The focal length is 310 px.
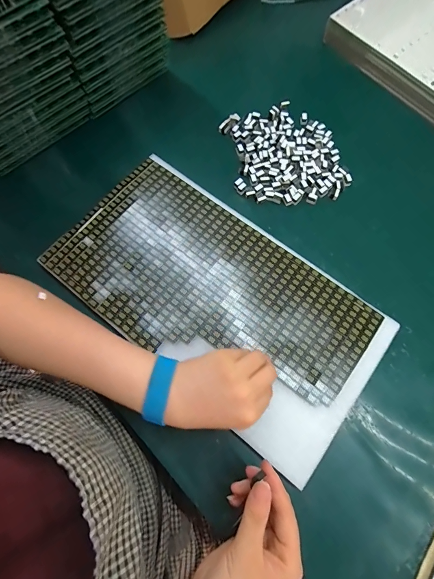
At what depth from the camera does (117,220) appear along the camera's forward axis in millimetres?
387

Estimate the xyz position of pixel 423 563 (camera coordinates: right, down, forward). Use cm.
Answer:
(19.4, 25.7, 28.8)

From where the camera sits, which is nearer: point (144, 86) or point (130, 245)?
point (130, 245)

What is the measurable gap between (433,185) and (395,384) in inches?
11.44

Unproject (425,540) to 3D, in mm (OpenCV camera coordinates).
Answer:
(200, 240, 294)

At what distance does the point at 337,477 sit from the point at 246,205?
32.9cm

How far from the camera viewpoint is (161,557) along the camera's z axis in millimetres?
358

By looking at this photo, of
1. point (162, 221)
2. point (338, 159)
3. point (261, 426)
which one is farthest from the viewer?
point (338, 159)

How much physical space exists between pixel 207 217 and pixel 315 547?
1.202 feet

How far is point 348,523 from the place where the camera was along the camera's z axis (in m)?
0.296

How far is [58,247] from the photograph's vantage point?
37.4 cm

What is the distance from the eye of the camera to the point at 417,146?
1.491 feet

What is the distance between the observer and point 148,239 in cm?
38.1

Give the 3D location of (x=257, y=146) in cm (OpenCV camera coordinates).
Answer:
(5.8, -20.3, 43.6)

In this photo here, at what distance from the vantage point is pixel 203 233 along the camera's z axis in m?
0.384

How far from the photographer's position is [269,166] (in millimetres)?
427

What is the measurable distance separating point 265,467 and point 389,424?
0.512 feet

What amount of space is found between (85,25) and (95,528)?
485 mm

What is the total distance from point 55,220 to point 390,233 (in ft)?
1.718

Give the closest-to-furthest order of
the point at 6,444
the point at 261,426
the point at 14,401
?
the point at 6,444 < the point at 14,401 < the point at 261,426

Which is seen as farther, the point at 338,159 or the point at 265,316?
the point at 338,159

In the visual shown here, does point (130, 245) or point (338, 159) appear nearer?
point (130, 245)

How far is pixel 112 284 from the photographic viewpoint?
36.2 cm
